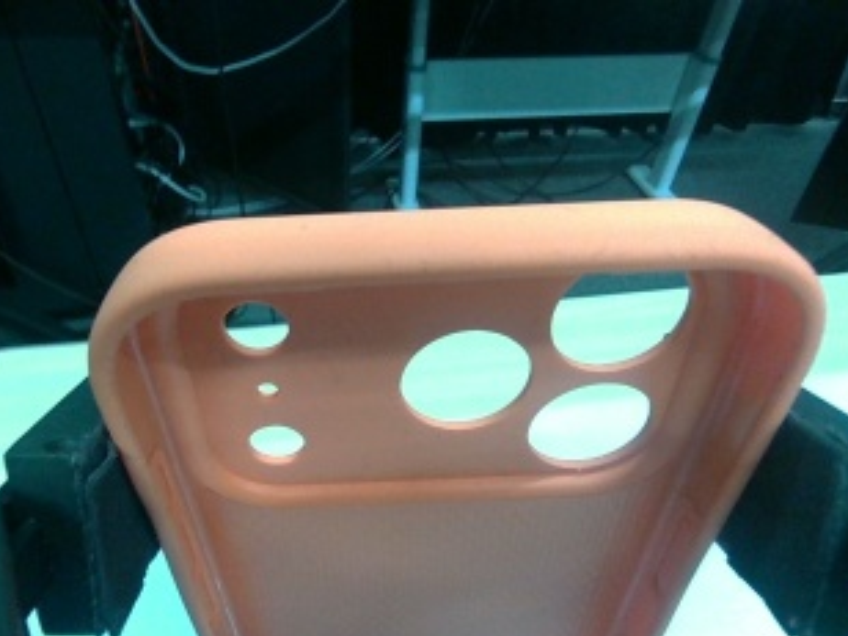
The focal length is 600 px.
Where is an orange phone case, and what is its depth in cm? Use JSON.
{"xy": [450, 455], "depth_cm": 8.3}
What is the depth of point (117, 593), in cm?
7.3
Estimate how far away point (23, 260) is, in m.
1.16
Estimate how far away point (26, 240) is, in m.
1.14
